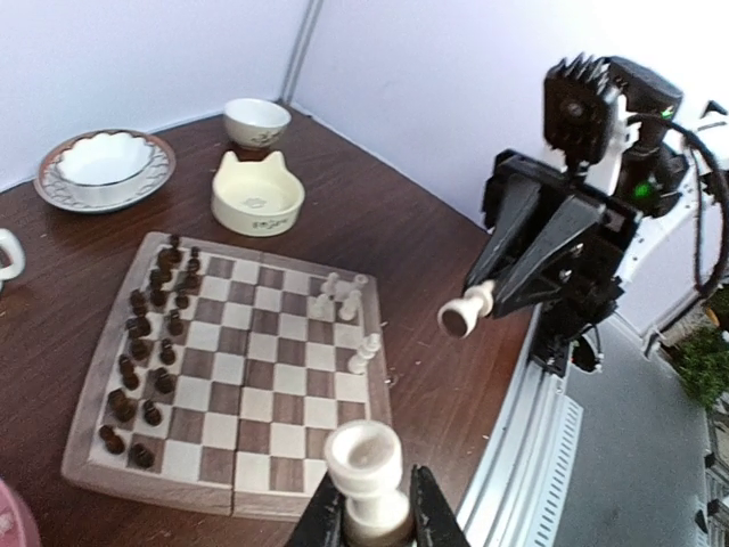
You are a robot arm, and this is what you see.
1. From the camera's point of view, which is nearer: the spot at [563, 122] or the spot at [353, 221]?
The spot at [563, 122] is nearer the lens.
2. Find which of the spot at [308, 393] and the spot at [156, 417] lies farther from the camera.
I think the spot at [308, 393].
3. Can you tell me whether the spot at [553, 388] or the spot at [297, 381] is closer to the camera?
The spot at [297, 381] is closer to the camera.
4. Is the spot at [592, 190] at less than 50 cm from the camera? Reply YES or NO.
YES
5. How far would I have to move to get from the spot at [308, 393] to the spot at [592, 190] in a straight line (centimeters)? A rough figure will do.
Looks like 29 cm.
